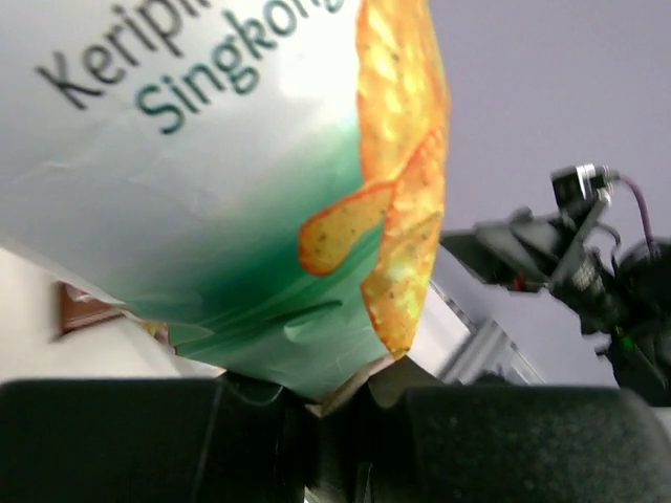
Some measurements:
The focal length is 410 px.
(1) From this vantage point, how far off is the spot at 571,218? Answer in a sentence.
Solution: It's 37.7 centimetres away.
(2) From this vantage point, how far off is the spot at 556,23? Answer in a sentence.
Solution: It's 61.8 centimetres away.
(3) From this vantage point, how far off is the spot at 529,146? Answer in a sentence.
Solution: It's 70.5 centimetres away.
(4) From this vantage point, how far off is the spot at 533,19? Answer in a sentence.
Solution: It's 63.5 centimetres away.
(5) From this vantage point, how far off is the spot at 641,19? Answer in a sentence.
Solution: It's 55.3 centimetres away.
(6) From this vantage point, how far off is the spot at 280,315? Answer in a sentence.
Solution: It's 7.3 centimetres away.
